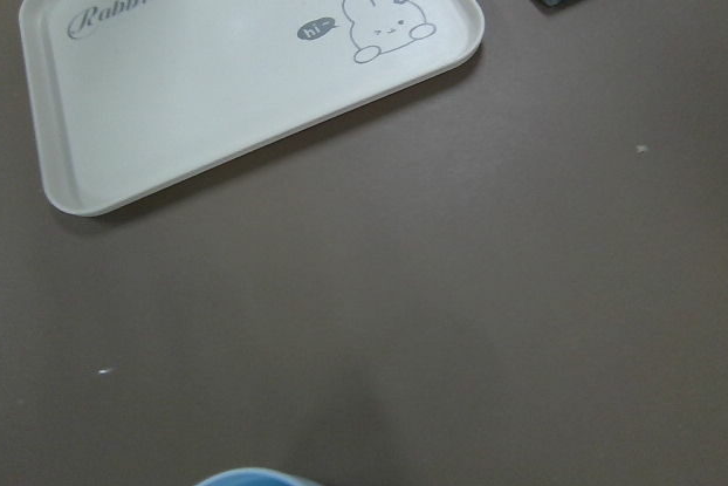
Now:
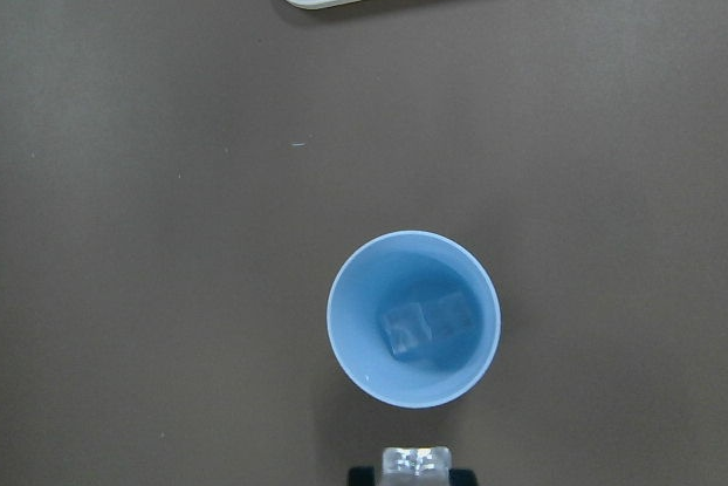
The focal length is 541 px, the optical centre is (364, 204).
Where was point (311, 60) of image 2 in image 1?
[109, 269]
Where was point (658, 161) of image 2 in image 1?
[487, 283]
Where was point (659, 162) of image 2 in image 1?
[489, 283]
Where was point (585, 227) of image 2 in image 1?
[441, 374]
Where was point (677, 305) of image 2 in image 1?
[555, 432]
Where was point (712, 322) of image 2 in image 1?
[594, 440]
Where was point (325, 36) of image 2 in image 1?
[120, 239]
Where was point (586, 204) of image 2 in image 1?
[435, 348]
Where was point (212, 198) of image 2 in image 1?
[12, 469]
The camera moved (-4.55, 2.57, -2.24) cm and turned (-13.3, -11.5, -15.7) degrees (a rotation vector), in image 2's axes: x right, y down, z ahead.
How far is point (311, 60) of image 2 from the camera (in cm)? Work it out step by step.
Same point in image 1: (109, 269)
Lens distortion: small
With the camera's turn undone = (109, 269) rotated by (13.3, 11.5, 15.7) degrees = (238, 91)
Disparity in x = 238 - 311 = -73 px
Pixels from centre = 238 - 364 = -126 px
Depth = (focal length · move right - pixels from centre · move ahead) / disparity = (541 · (-4.55) - (-126) · (-2.24)) / (-73) = (-2461.55 - 282.24) / (-73) = -2743.79 / (-73) = 37.6 cm
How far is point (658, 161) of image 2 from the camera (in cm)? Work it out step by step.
Same point in image 1: (487, 283)
Lens distortion: small
With the camera's turn undone = (487, 283) rotated by (13.3, 11.5, 15.7) degrees = (594, 206)
Disparity in x = 594 - 658 = -64 px
Pixels from centre = 594 - 364 = 230 px
Depth = (focal length · move right - pixels from centre · move ahead) / disparity = (541 · (-4.55) - 230 · (-2.24)) / (-64) = (-2461.55 - (-515.2)) / (-64) = -1946.35 / (-64) = 30.4 cm
